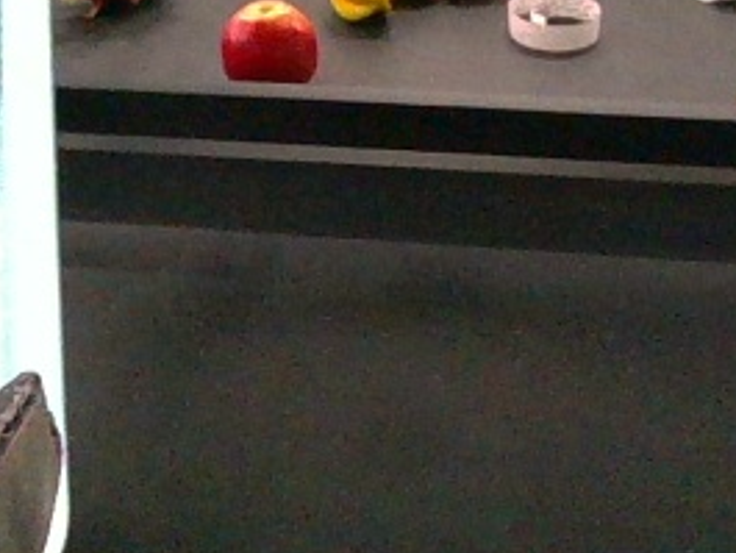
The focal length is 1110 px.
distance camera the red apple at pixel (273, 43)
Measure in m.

1.041 m, roughly.

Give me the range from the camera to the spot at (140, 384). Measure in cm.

Looks like 73.5 cm.

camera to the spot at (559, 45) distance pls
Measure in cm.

113.0 cm from the camera.

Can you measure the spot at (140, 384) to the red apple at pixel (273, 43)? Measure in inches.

I get 16.8 in.

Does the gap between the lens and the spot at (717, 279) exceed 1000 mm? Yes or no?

no

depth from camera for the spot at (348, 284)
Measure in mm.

I'd say 811 mm.

